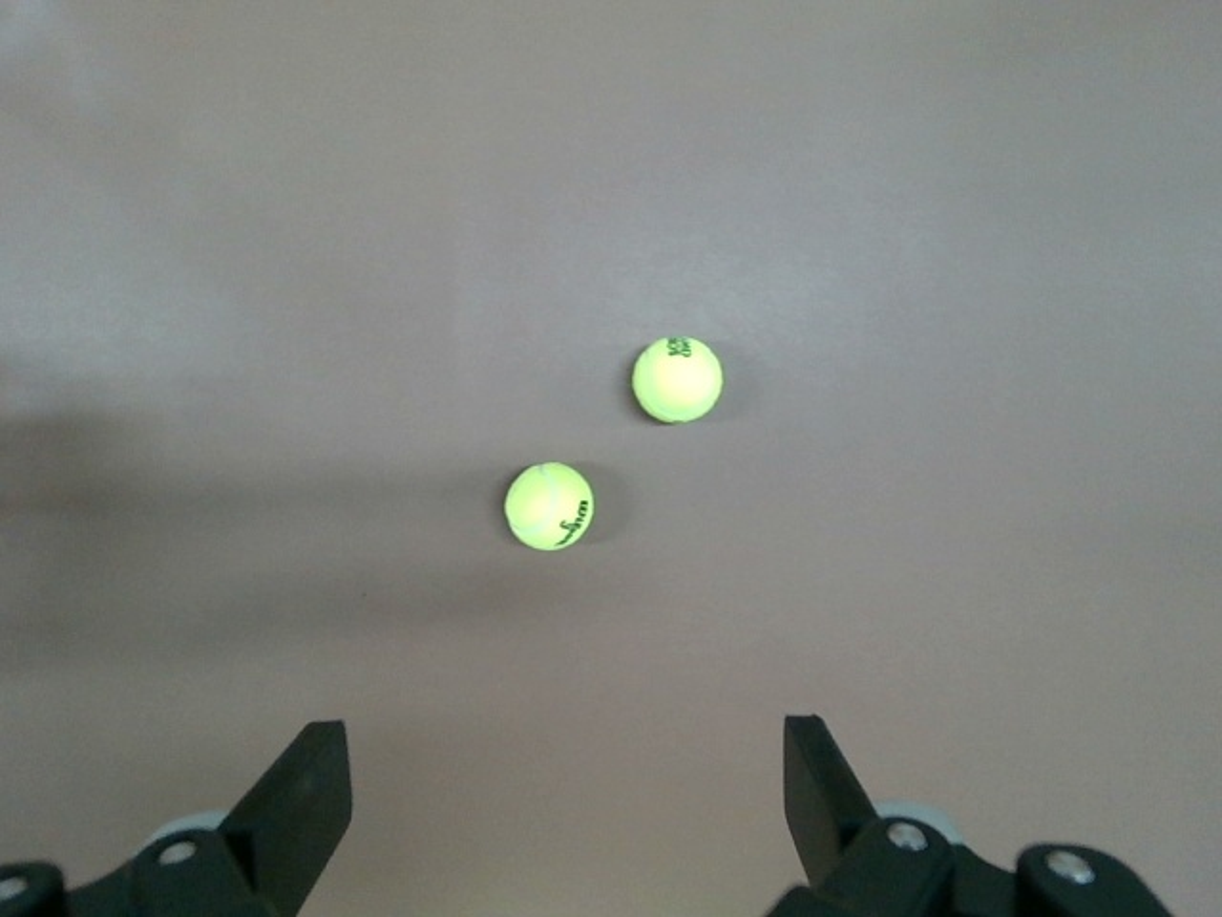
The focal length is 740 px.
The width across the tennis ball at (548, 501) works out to 7cm.
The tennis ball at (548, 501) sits 55cm from the camera.
